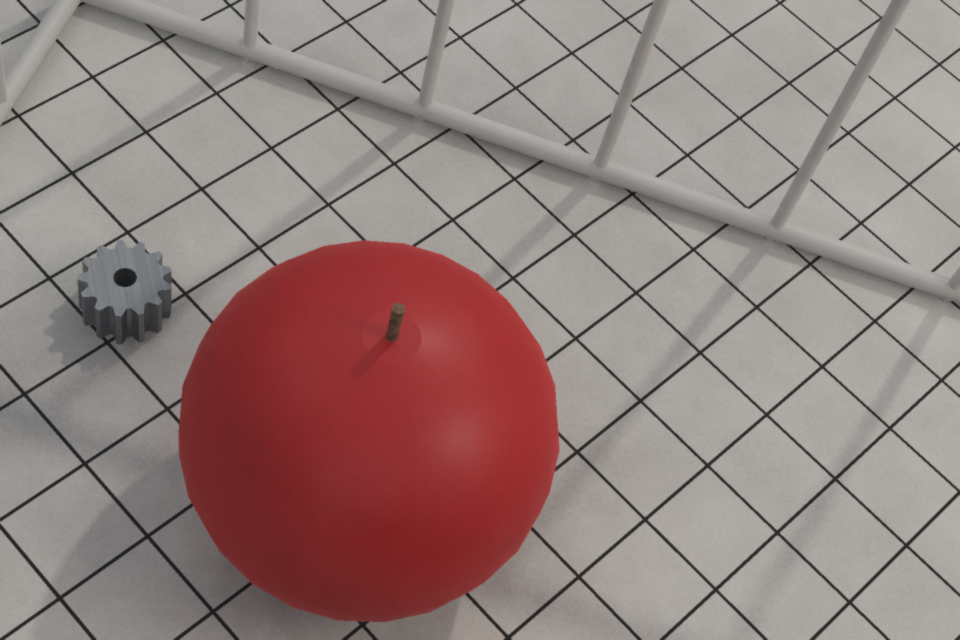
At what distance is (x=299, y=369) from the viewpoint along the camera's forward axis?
300 millimetres

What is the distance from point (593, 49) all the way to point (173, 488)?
188 millimetres

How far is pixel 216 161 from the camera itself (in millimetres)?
414

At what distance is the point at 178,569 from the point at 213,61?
0.153 m

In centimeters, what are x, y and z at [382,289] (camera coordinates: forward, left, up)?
(31.1, 2.0, 0.6)

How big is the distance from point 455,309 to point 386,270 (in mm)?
16

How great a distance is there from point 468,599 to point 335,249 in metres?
0.090

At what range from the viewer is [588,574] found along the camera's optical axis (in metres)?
0.366

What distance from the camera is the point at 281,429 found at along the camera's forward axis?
29.7 cm

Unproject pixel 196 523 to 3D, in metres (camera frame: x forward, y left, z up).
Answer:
(0.356, 0.065, -0.047)

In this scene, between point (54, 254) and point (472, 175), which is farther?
point (472, 175)

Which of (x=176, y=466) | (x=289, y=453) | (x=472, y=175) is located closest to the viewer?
(x=289, y=453)

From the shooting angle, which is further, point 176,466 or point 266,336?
point 176,466

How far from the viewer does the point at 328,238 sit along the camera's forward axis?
0.407 metres

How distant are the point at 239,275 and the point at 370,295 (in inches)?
3.74

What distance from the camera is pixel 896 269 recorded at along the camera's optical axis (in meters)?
0.426

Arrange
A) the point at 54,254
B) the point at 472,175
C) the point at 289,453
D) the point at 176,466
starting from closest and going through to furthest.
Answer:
the point at 289,453 < the point at 176,466 < the point at 54,254 < the point at 472,175

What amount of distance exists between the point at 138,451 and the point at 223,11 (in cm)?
14.3

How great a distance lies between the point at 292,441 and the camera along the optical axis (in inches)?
11.68

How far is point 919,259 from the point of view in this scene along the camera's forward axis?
17.23 inches

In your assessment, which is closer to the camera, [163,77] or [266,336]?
[266,336]

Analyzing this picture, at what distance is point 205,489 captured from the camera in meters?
0.312

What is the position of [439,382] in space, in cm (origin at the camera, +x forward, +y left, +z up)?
(30.2, 0.8, -1.2)
